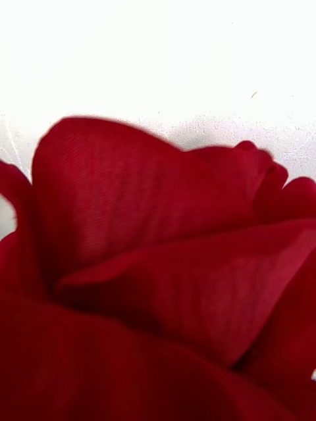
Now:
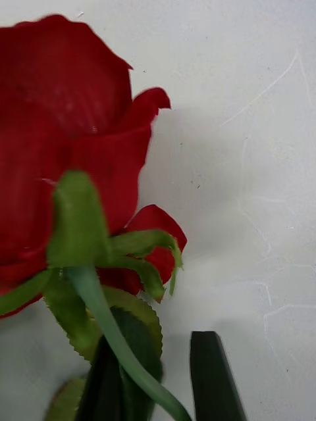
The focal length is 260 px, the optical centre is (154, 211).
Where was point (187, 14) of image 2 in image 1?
out of view
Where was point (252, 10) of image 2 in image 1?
out of view
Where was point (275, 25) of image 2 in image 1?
out of view
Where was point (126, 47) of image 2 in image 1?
out of view
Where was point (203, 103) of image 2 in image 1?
out of view
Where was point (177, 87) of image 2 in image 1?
out of view
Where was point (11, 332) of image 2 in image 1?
out of view
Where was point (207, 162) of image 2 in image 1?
out of view
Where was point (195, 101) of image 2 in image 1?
out of view
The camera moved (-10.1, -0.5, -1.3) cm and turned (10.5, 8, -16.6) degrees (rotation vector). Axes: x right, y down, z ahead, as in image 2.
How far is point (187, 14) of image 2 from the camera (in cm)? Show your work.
Match in image 1: out of view, so can't triangulate
Depth ≈ 11.1 cm
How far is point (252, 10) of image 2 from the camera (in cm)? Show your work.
Match in image 1: out of view, so can't triangulate
Depth ≈ 10.8 cm
